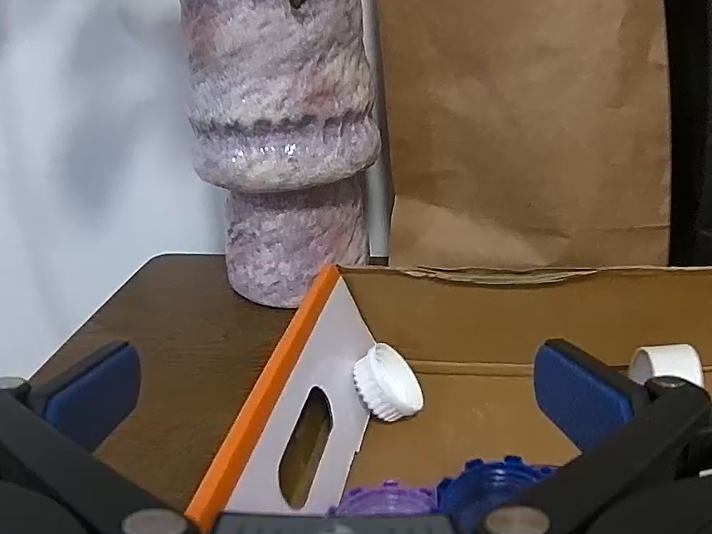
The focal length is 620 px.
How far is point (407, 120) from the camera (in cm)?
44.7
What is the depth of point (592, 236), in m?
0.407
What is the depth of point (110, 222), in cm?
59.1
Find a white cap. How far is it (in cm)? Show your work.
Pixel: (385, 382)
Edges: (363, 401), (409, 368)
Apparent size = sqrt((409 - 363)^2 + (401 - 368)^2) = 57 px
Physical size ≈ 3.0 cm
Depth = focal length * physical size / apparent size = 620 * 3.0 / 57 = 32.6 cm
